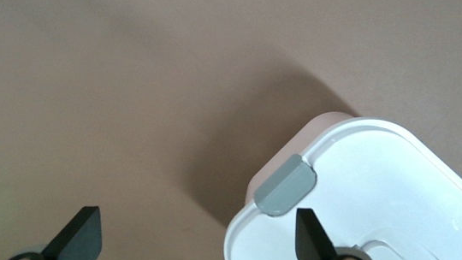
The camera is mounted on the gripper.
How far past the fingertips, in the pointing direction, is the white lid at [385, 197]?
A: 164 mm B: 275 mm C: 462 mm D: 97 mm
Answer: A
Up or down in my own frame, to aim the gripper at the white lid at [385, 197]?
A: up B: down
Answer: B
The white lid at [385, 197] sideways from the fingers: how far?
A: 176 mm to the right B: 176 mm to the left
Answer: A
